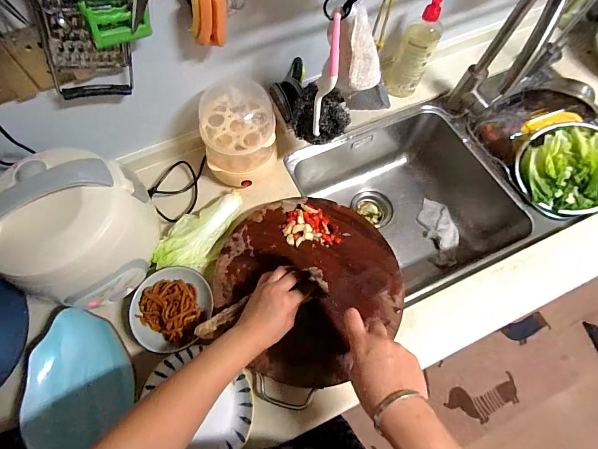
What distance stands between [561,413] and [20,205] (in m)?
1.82

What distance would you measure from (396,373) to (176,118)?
1.928ft

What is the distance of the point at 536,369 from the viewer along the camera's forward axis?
4.619 ft

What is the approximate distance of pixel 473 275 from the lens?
0.67 meters

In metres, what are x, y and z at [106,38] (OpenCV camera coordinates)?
(-0.247, -0.238, 0.386)

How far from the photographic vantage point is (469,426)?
4.380 ft

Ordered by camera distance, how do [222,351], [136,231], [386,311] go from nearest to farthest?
[222,351]
[136,231]
[386,311]

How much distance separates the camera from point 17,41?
37.7 centimetres

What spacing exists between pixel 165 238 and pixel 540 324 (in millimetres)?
1486

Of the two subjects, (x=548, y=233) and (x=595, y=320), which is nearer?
(x=548, y=233)

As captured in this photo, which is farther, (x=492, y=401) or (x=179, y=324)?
(x=492, y=401)

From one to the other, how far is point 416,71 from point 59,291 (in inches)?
31.21

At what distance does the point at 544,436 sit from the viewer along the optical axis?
137.6cm

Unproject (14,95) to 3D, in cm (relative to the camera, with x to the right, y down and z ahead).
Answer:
(-42.4, -19.2, 44.0)

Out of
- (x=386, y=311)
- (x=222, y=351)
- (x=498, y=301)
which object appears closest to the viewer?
(x=222, y=351)

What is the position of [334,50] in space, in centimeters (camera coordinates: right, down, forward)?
(4.7, -23.9, 44.3)

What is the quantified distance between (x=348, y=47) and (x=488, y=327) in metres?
0.53

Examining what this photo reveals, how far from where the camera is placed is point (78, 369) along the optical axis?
1.746 feet

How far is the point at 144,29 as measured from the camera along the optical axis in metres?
0.42

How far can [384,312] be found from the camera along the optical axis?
574mm

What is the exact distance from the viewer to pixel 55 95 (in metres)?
0.48

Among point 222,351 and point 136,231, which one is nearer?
point 222,351

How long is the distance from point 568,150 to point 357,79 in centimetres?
50.0
